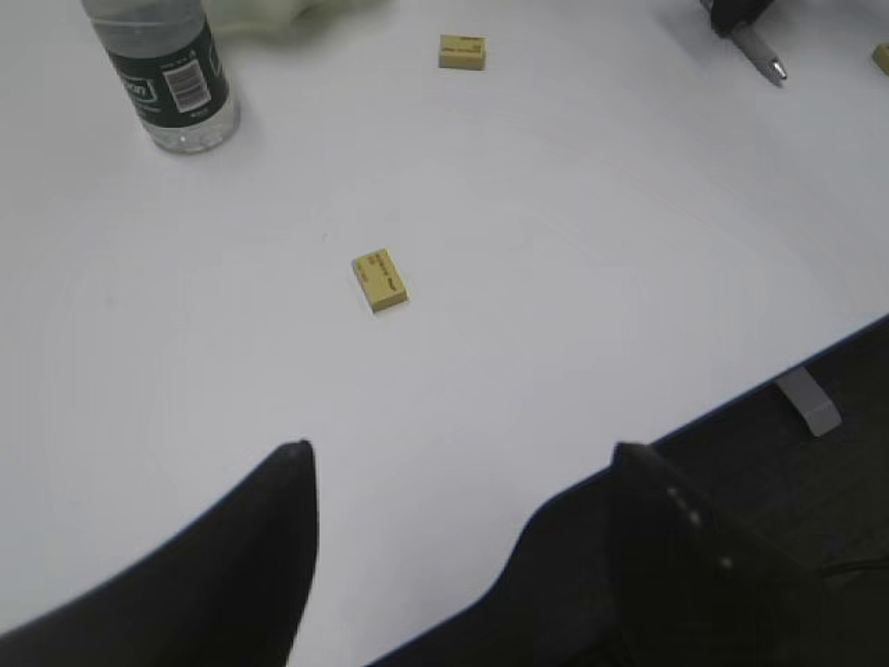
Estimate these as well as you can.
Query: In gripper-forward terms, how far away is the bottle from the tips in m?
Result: 0.304
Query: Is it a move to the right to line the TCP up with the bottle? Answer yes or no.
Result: No.
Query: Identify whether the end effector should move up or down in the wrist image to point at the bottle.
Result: up
